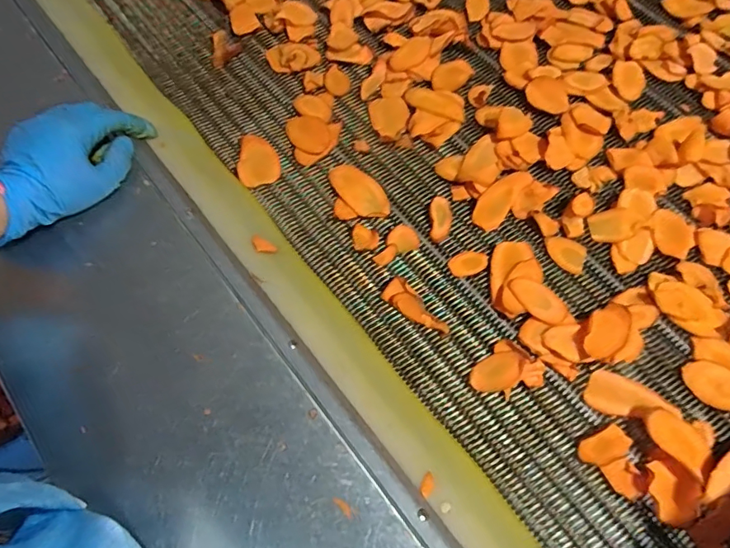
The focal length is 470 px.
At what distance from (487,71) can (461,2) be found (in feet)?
0.444

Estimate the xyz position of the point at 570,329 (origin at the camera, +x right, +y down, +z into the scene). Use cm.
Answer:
(18.9, 5.1, 43.1)

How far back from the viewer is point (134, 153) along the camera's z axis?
46.6cm

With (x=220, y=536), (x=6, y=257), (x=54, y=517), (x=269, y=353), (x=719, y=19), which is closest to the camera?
(x=54, y=517)

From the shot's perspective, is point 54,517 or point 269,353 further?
point 269,353

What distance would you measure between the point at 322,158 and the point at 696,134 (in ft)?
1.352

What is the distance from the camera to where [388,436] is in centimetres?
37.0

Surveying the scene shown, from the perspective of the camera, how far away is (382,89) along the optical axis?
0.562 m

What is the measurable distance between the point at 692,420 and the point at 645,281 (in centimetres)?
13.3

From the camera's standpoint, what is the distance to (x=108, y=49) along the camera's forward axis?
604 millimetres

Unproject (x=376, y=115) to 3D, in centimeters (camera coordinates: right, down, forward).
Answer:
(1.3, -17.9, 54.6)

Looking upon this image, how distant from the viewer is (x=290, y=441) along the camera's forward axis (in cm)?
35.5

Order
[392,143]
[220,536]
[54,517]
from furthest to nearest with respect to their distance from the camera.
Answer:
1. [392,143]
2. [220,536]
3. [54,517]

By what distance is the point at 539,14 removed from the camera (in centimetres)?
62.0

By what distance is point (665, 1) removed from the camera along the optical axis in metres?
0.637

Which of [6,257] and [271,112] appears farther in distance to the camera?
[271,112]

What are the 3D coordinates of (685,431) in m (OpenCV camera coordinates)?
(0.270, 0.132, 0.390)

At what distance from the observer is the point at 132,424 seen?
0.358 m

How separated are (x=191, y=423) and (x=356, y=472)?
0.130 m

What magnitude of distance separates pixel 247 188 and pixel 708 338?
0.479 metres

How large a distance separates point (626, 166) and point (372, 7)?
368 mm

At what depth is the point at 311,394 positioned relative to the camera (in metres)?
0.372

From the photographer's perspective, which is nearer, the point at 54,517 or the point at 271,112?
the point at 54,517
